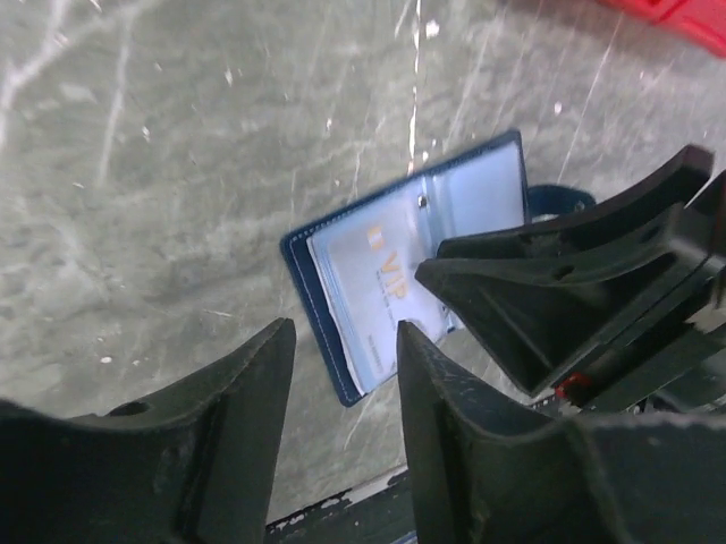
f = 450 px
Q1. Which has the lower depth value, pixel x=543, y=185 or pixel x=442, y=90?
A1. pixel x=442, y=90

Q2. Pixel x=342, y=16 and pixel x=626, y=503: which one is nearer to the camera?
A2. pixel x=626, y=503

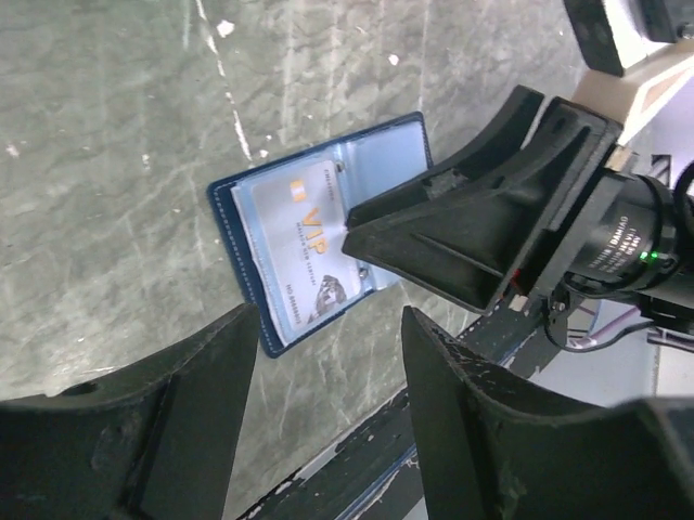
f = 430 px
Q3. Which has the lower depth value, pixel x=23, y=144 or pixel x=226, y=415?
A3. pixel x=226, y=415

Q4. Pixel x=288, y=17 and pixel x=85, y=138: which one is nearer to the camera?
A4. pixel x=85, y=138

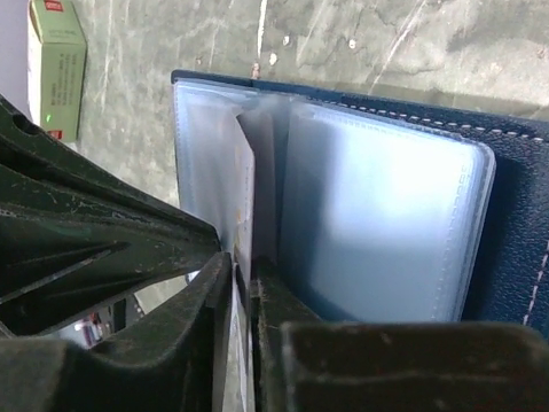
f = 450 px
Q5. Which has the lower depth value, pixel x=346, y=123 or pixel x=187, y=358?
A5. pixel x=187, y=358

Q6. Pixel x=500, y=59 and pixel x=295, y=96: which one is nearer to the camera?
A6. pixel x=500, y=59

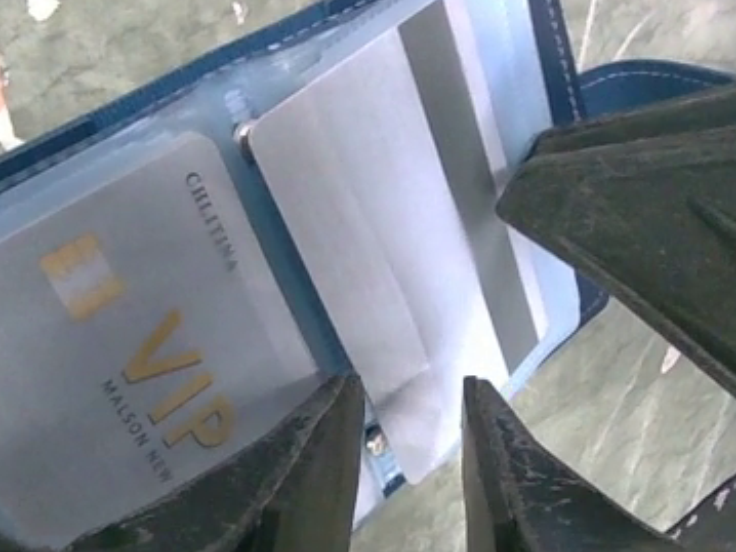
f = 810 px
Q7. Which has the lower depth value, pixel x=540, y=93 or pixel x=312, y=95?
A7. pixel x=312, y=95

